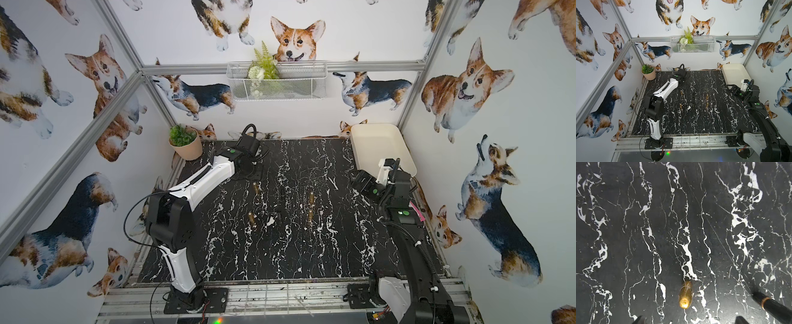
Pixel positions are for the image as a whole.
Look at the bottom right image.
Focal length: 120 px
Question: What is the forward (approach-axis) distance from the jaw tips to the black lipstick seen at (779, 312), in centimeters?
Answer: 4.4 centimeters.

Question: If the gripper were to line up with the black lipstick seen at (779, 312), would it shift left or right?
Answer: Right.

